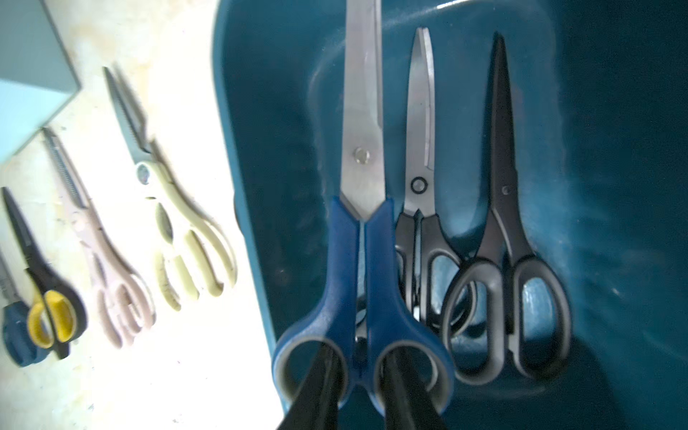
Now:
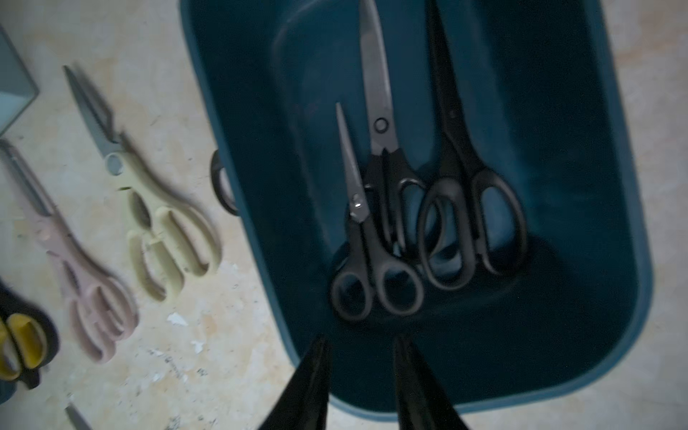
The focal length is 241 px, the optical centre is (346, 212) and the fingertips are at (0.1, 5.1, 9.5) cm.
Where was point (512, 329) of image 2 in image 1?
out of view
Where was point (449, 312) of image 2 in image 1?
[462, 395]
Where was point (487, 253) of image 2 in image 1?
[520, 352]
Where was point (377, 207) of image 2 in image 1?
[402, 270]
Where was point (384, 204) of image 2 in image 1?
[410, 268]
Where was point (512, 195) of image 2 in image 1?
[560, 291]
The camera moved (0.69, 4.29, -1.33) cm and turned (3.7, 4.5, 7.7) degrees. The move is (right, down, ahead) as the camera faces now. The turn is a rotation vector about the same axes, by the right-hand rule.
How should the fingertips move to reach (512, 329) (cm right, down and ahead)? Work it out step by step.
Match in image 1: out of view, so can't triangulate
Depth ≈ 13.7 cm
Right of the camera ≈ 9.5 cm
Down from the camera ≈ 6.2 cm
From the fingertips = (right, down, depth) − fingertips = (9.5, 6.2, 13.7) − (0.1, 5.1, 9.5) = (9.4, 1.1, 4.2) cm
Is that point where the fingertips would close? no
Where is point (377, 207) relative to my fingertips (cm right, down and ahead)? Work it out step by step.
Match in image 1: (402, 270)
Lens distortion: small
With the camera's turn undone = (402, 270) rotated by (-3.7, -4.5, -7.7) degrees = (391, 279)
Shift in y = 279 − 207 = 72 px
Pixels from centre = 279 − 212 = 67 px
Depth = (focal length × move down − pixels from centre × move ahead) ÷ shift = (241 × 4.29 − 67 × (-1.33)) ÷ 72 = (1033.89 − (-89.11)) ÷ 72 = 1123 ÷ 72 = 15.6 cm
Right of the camera = (x − centre x) × depth ÷ focal length = (377 − 346) × 15.6 ÷ 241 = 2.0 cm
Down from the camera = (y − centre y) × depth ÷ focal length = (207 − 212) × 15.6 ÷ 241 = -0.3 cm
From the fingertips = (right, down, depth) − fingertips = (2.0, -0.3, 15.6) − (0.1, 5.1, 9.5) = (1.9, -5.4, 6.1) cm
Is that point where the fingertips would close? no
